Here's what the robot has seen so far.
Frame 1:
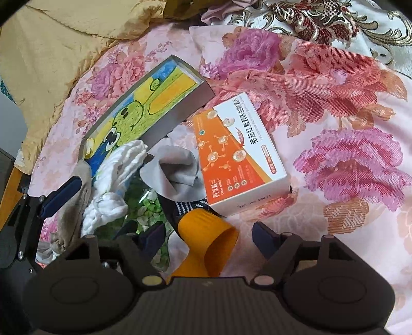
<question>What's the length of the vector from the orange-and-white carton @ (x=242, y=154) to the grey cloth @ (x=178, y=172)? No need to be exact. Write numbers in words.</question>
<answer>Seven centimetres</answer>
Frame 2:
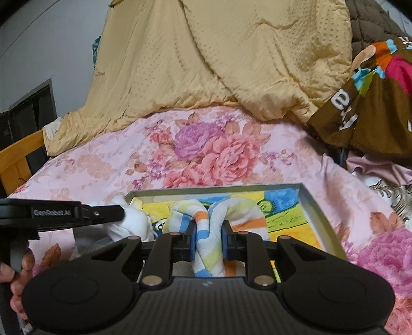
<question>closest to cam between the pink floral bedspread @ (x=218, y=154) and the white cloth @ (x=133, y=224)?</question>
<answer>The white cloth</answer>
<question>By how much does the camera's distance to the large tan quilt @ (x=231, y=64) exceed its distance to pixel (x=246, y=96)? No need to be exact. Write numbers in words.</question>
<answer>Ten centimetres</answer>
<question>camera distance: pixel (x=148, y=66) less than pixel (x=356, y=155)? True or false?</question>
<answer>False</answer>
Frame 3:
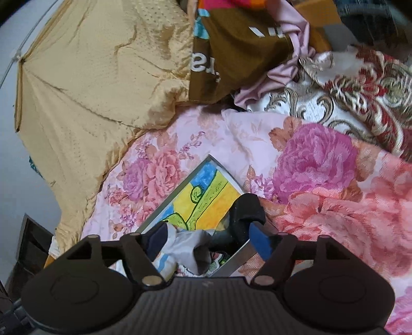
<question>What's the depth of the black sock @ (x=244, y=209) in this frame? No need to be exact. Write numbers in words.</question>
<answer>Twenty-three centimetres</answer>
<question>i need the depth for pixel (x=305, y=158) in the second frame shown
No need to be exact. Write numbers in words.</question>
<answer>Forty-four centimetres</answer>
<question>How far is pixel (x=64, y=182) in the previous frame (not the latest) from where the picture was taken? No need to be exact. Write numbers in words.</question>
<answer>Thirty-four centimetres</answer>
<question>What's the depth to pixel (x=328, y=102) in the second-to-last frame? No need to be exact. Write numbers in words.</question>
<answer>Thirty-nine centimetres</answer>
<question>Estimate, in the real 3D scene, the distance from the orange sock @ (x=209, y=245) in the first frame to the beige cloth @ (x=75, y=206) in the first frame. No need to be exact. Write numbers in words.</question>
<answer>Seventeen centimetres</answer>
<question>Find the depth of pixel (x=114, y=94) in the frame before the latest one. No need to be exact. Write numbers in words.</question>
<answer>Seventy-one centimetres</answer>
